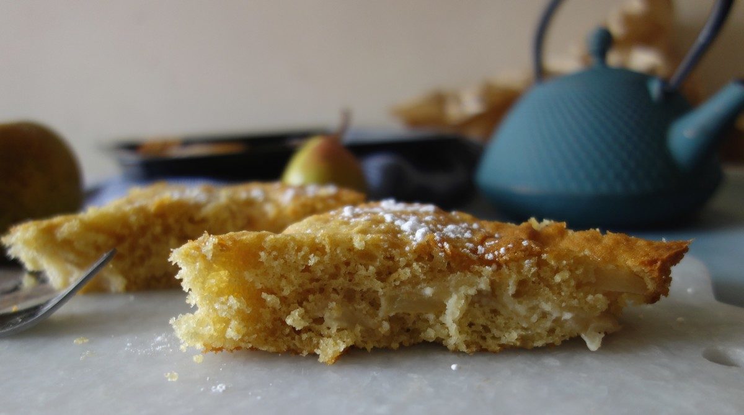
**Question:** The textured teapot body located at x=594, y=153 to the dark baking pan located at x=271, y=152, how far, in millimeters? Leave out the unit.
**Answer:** 222

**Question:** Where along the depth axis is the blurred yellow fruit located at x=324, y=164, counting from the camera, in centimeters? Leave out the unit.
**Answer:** 47.4

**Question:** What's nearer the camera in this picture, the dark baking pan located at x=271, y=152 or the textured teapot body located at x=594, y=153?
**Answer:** textured teapot body

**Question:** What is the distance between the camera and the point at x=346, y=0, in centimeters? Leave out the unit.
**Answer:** 66.7

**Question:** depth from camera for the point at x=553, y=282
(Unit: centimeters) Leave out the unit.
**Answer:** 27.4

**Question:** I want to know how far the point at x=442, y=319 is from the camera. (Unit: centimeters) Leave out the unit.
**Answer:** 27.8

